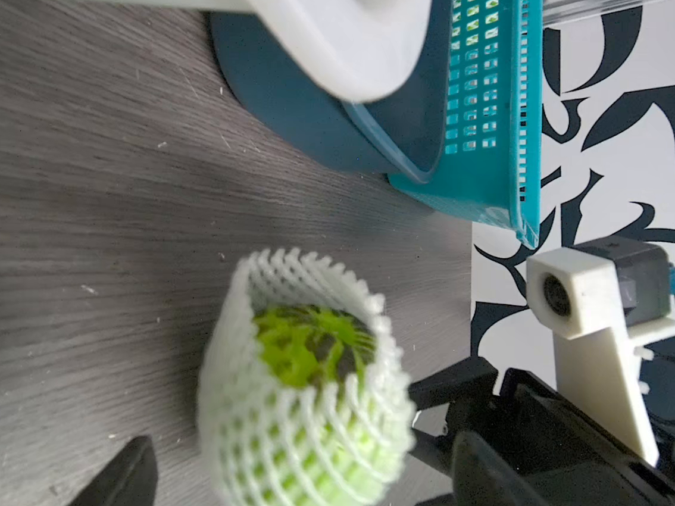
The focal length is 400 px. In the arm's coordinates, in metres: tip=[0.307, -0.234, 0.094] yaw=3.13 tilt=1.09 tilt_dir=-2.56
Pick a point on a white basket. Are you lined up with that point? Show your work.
White basket: pixel (352, 18)
Where the gripper would land, going straight down: (106, 398)
Error right in the picture ≈ -0.030 m (measured parallel to the ground, though from here the point appears right of the landing spot)
Error up in the picture ≈ 0.077 m
Picture right, in the arm's axes = (cos(yaw), sin(yaw)) = (cos(3.13), sin(3.13)) = (-1.000, 0.012)
Picture up, in the arm's axes = (-sin(yaw), cos(yaw)) = (-0.012, -1.000)
Move = error right * picture right + error up * picture up = -0.030 * (-1.000, 0.012) + 0.077 * (-0.012, -1.000) = (0.029, -0.077) m
New position = tip + move = (0.307, -0.234) + (0.029, -0.077) = (0.336, -0.311) m
Distance to move = sqrt(0.029^2 + (-0.077)^2) = 0.082 m
Lined up (within 0.02 m)? 0.082 >= 0.02, so no
